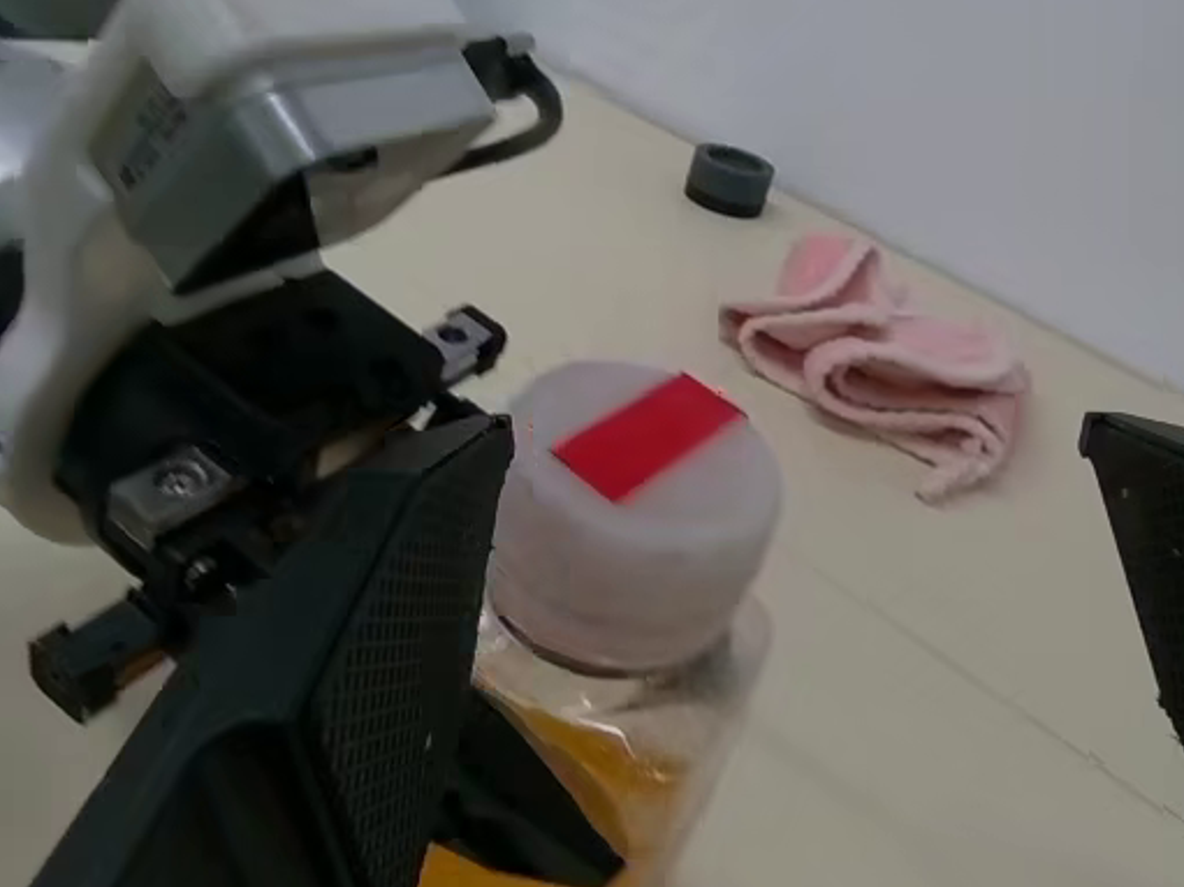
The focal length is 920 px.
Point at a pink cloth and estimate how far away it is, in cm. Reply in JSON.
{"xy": [932, 385], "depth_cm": 48.4}
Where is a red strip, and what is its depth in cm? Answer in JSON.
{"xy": [654, 431], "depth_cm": 13.0}
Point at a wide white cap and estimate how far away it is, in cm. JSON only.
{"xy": [629, 587], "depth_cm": 11.7}
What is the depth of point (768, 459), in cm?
12.8
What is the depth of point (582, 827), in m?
0.123
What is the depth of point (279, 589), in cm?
6.5
